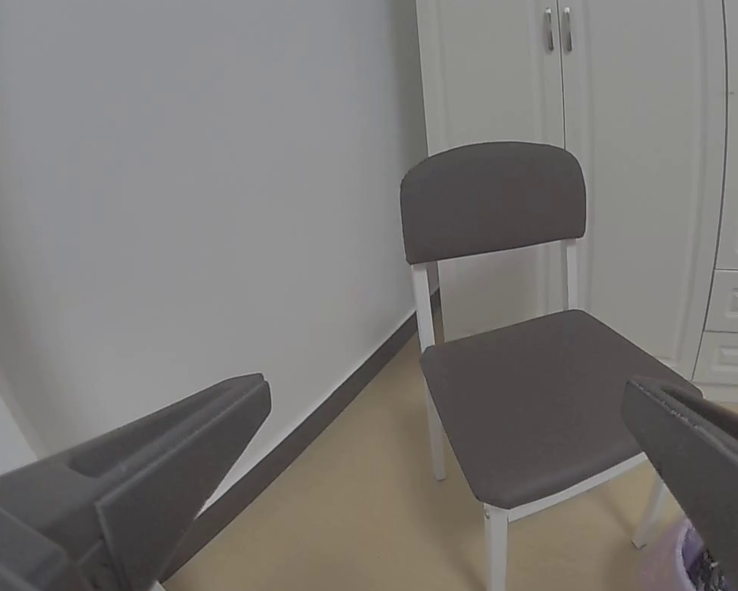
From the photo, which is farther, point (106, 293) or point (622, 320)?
point (622, 320)

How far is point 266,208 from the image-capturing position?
910 mm

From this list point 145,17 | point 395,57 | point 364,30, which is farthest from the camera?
point 395,57

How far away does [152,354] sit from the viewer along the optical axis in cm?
74.4

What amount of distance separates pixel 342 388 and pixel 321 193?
60.8 centimetres

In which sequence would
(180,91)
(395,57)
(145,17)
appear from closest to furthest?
(145,17), (180,91), (395,57)

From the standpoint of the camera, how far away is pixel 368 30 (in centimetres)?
104.7

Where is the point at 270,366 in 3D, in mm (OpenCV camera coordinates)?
(-247, 181, 1013)

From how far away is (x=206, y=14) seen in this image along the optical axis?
647 mm

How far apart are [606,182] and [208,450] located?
39.57 inches

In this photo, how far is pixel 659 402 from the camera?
0.072 m

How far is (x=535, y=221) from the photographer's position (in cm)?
69.9

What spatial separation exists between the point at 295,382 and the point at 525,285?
27.36 inches

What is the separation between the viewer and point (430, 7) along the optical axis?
85.3 centimetres

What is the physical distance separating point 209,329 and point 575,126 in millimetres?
966

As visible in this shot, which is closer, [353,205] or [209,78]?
[209,78]

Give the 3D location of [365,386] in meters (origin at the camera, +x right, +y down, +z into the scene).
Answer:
(-0.014, 0.313, 1.382)

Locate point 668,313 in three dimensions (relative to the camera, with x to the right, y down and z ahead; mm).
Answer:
(788, 90, 879)

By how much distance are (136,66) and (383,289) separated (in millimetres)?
1004

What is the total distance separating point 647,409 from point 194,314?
2.776ft

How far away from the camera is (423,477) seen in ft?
3.316

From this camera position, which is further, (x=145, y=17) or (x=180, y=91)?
(x=180, y=91)

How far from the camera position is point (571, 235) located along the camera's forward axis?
0.721m
